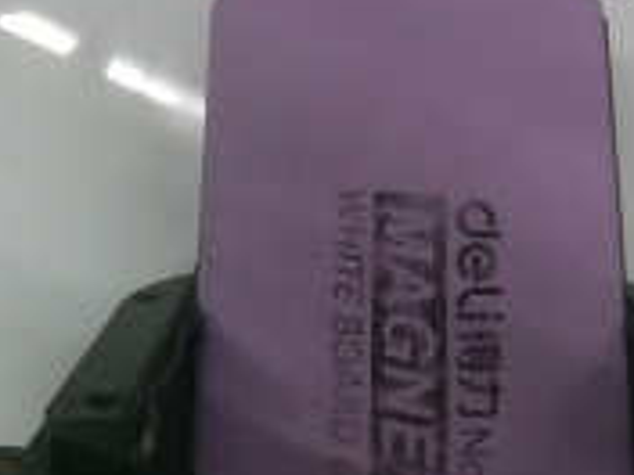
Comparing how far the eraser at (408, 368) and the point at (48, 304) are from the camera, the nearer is the eraser at (408, 368).
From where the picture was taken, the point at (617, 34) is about 5.3 inches away.
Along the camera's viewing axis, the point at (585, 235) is 3.4 inches out.
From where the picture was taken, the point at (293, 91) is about 3.6 inches away.
